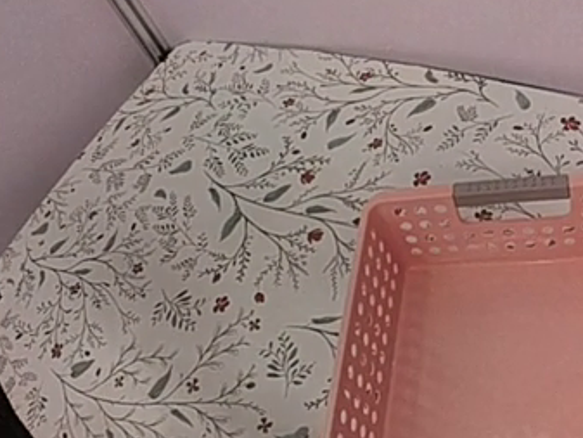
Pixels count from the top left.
The surface at column 35, row 141 is at a depth of 807 mm.
The surface at column 59, row 269 is at a depth of 672 mm.
The surface at column 578, row 12 is at a depth of 448 mm.
The surface at column 94, row 258 is at a depth of 652 mm.
The surface at column 56, row 419 is at a depth of 535 mm.
The surface at column 312, row 205 is at a depth of 556 mm.
The depth of the surface at column 35, row 224 is 757 mm.
